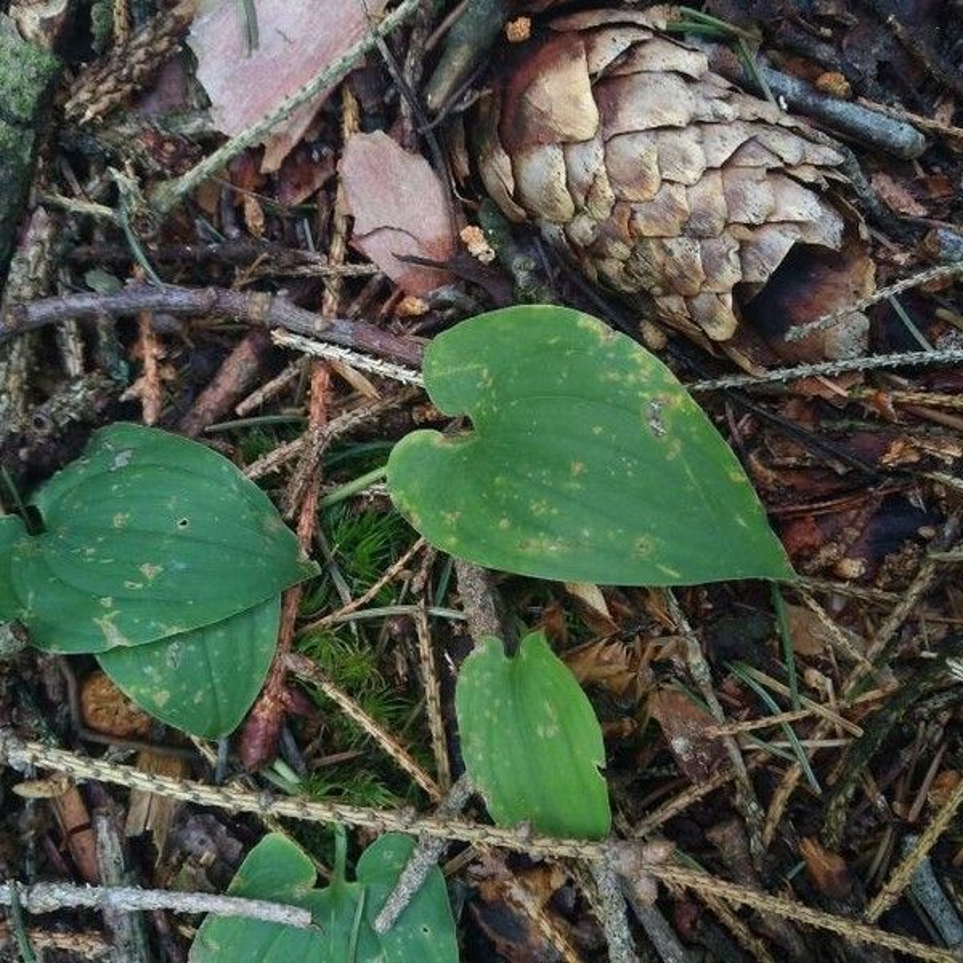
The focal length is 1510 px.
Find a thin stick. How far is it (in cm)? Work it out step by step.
Position in the image: (719, 718)
Endpoints: (668, 589), (761, 856)
Span in pixels = √((761 - 668)² + (856 - 589)²) = 283 px
True span ≈ 4.3 cm
Depth = focal length · true span / span in pixels = 1510 · 4.3 / 283 = 22.9 cm
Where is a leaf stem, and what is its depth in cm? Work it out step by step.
Position in the image: (353, 487)
Endpoints: (320, 506), (387, 467)
Span in pixels = √((387 - 320)² + (506 - 467)²) = 78 px
True span ≈ 1.2 cm
Depth = focal length · true span / span in pixels = 1510 · 1.2 / 78 = 23.2 cm
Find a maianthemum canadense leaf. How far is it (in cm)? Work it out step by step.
Position in the image: (575, 459)
Endpoints: (430, 395), (787, 559)
Span in pixels = √((787 - 430)² + (559 - 395)²) = 393 px
True span ≈ 5.7 cm
Depth = focal length · true span / span in pixels = 1510 · 5.7 / 393 = 21.9 cm
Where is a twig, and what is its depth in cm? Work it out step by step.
Position in the image: (302, 501)
Endpoints: (259, 766), (345, 87)
Span in pixels = √((345 - 259)² + (766 - 87)²) = 684 px
True span ≈ 10.7 cm
Depth = focal length · true span / span in pixels = 1510 · 10.7 / 684 = 23.6 cm
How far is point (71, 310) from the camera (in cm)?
23.4
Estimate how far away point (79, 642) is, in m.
0.23
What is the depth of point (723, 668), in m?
0.23
